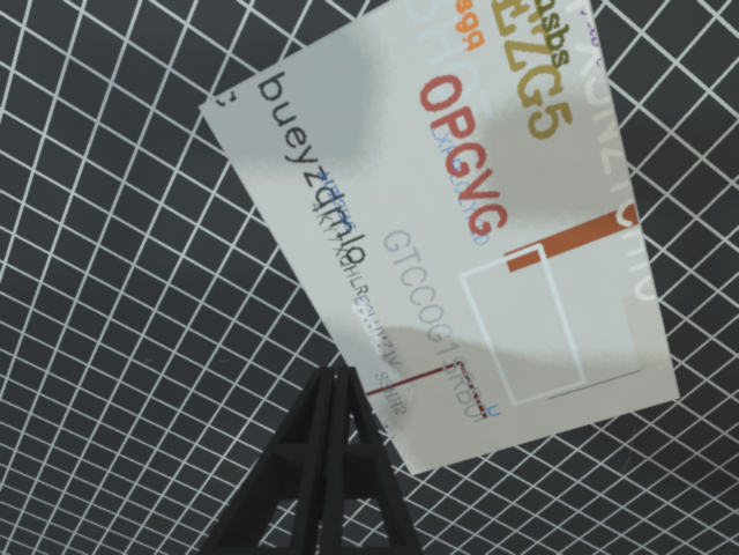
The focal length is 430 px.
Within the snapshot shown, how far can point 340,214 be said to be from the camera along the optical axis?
0.118m

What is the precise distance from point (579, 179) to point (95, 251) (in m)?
0.189

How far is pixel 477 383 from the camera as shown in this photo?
0.139 meters

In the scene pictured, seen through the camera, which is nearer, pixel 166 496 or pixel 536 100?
pixel 536 100

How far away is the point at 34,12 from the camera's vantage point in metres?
0.150

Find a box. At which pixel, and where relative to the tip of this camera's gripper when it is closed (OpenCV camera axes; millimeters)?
[460, 219], offset (32, -42, 13)

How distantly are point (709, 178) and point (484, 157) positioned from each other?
4.39 inches

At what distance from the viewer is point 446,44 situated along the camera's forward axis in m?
0.100

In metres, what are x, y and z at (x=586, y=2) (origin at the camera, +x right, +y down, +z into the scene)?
(0.047, -0.060, 0.095)

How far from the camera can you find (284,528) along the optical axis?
0.257 m

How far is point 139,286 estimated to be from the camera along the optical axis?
0.635ft

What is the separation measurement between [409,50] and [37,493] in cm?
31.2

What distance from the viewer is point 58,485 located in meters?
0.251

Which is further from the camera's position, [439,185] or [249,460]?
[249,460]

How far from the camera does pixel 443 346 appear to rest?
0.134 meters

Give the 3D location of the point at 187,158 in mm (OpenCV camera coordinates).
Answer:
(-71, -46, 169)

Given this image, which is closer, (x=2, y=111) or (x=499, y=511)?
(x=2, y=111)

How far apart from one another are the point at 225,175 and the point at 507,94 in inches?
4.41
